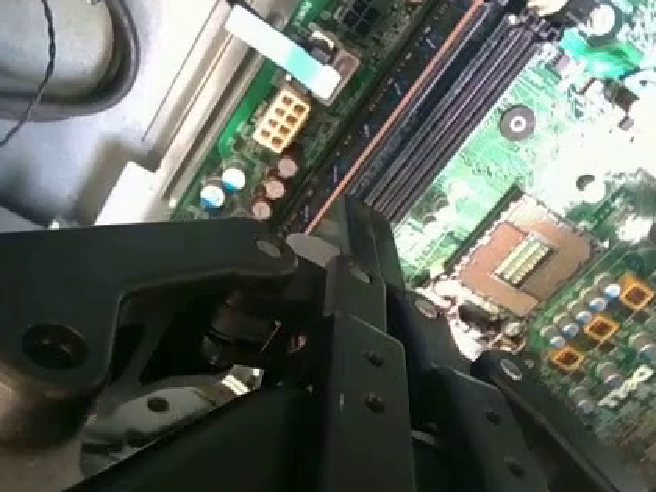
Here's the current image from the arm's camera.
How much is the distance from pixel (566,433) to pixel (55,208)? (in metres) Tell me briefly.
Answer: My estimate is 0.199 metres.
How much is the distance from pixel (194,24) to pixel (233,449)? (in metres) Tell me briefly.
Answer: My estimate is 0.163 metres.
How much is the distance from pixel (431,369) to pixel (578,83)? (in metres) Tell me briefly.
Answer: My estimate is 0.138 metres.
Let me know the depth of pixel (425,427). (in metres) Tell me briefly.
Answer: Around 0.094 metres.
